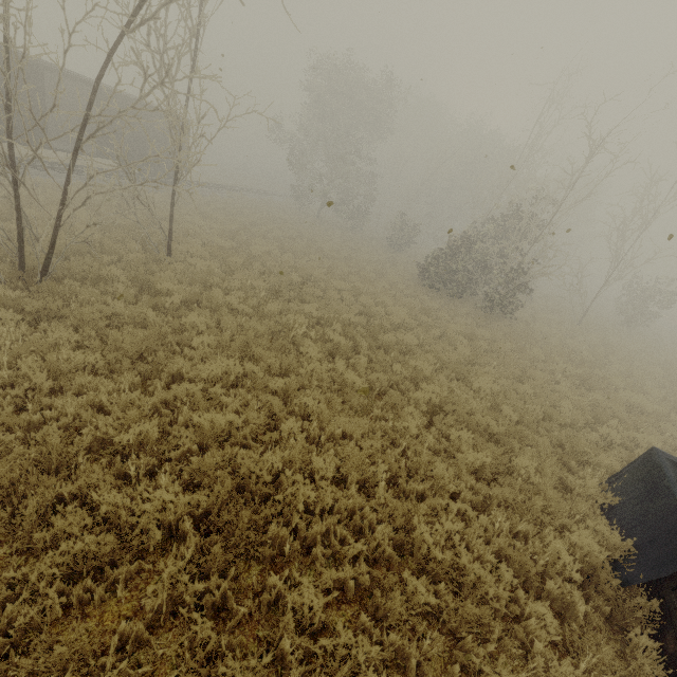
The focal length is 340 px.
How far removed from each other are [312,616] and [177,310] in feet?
26.5

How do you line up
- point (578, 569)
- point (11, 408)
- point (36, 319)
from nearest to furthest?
point (11, 408) → point (578, 569) → point (36, 319)

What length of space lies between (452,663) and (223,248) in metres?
15.0

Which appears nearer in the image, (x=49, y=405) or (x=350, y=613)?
(x=350, y=613)

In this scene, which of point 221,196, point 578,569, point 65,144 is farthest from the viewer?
point 221,196

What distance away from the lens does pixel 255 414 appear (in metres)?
5.93

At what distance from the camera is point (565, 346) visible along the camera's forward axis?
1764 centimetres

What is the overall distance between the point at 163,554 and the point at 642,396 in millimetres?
15978

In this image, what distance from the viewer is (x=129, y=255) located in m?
10.5

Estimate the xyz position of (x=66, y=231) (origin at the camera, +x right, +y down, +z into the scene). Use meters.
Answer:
(-9.35, -3.69, 11.62)

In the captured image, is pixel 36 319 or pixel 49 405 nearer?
pixel 49 405

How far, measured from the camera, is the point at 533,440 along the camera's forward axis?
26.0 feet

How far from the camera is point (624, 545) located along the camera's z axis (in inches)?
212

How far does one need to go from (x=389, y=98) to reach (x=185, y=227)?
24.5 meters

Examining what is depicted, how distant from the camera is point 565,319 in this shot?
2397 centimetres

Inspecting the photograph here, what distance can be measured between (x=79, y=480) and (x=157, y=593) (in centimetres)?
157

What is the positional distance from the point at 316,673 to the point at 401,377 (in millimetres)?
6375

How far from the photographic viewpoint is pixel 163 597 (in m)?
3.46

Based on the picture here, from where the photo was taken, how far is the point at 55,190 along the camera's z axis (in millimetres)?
16250

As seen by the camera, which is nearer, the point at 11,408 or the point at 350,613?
the point at 350,613

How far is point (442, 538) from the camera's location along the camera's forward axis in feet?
15.4

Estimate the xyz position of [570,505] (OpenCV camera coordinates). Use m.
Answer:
(4.31, 3.09, 6.28)
